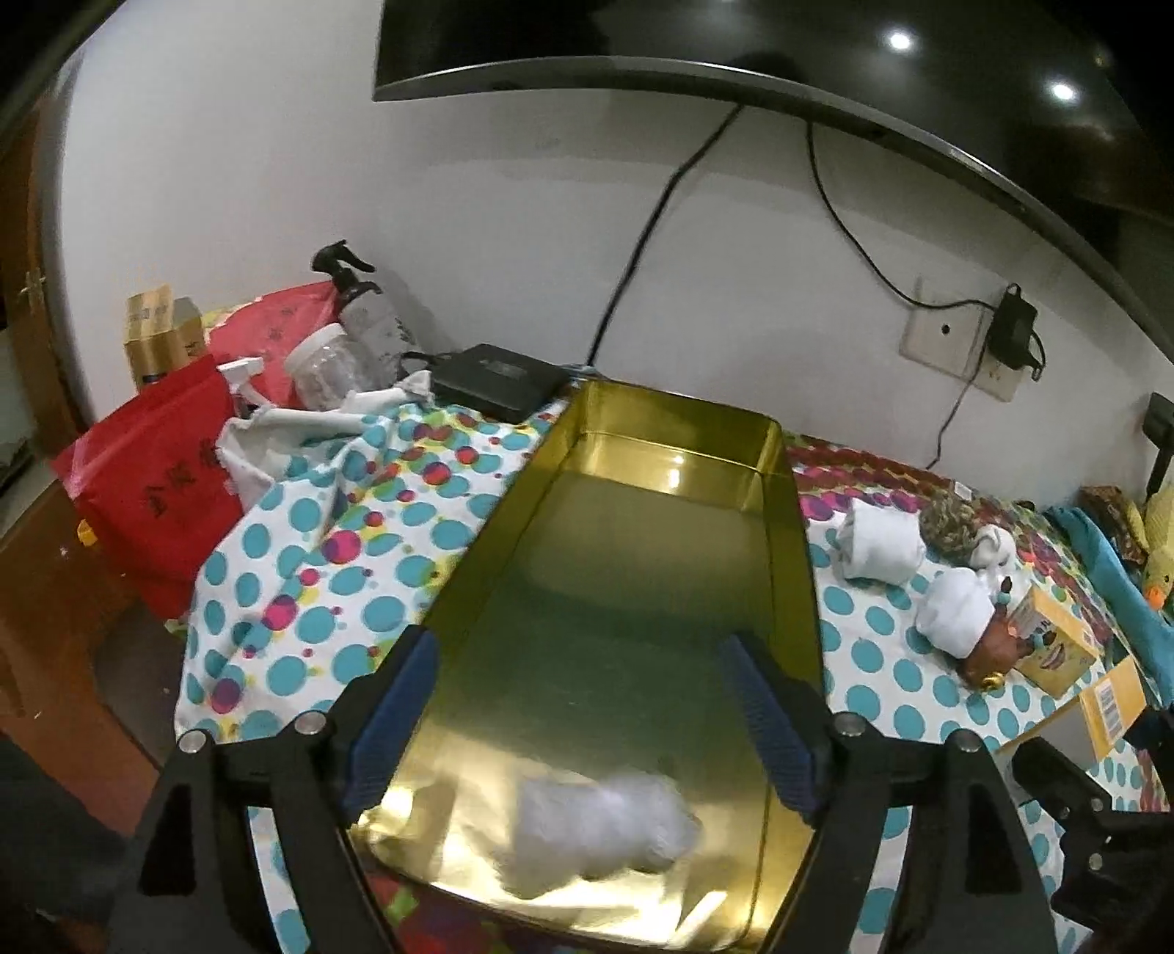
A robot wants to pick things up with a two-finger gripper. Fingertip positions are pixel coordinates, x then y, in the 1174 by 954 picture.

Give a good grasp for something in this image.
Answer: [[825, 529], [925, 583]]

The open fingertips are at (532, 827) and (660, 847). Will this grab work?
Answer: No

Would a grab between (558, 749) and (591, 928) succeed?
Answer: Yes

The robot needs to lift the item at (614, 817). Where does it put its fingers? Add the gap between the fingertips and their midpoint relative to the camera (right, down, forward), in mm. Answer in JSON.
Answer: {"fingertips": [[590, 768], [599, 904]], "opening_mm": 58, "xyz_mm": [6, 123, 135]}

